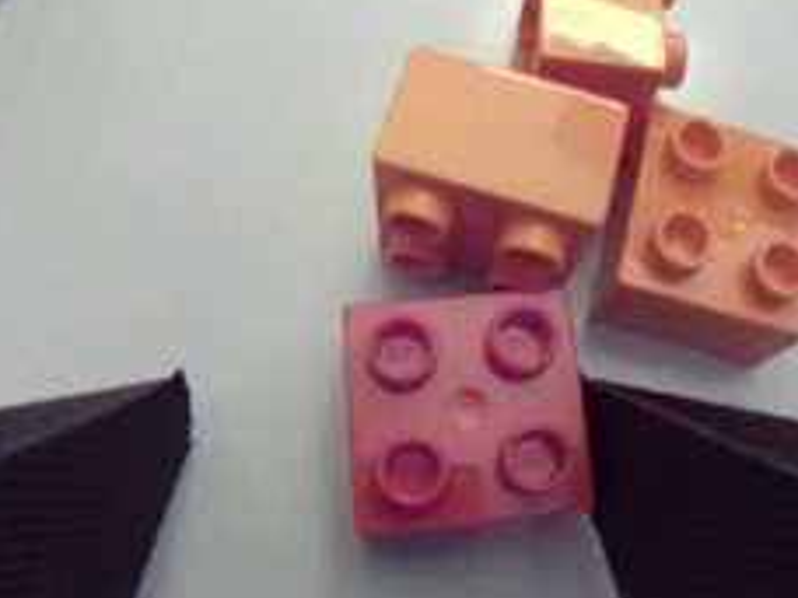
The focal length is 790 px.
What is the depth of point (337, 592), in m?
0.108
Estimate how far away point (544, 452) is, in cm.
9.8
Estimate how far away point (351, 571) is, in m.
0.109
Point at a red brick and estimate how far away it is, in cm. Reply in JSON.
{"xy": [463, 414], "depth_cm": 10.0}
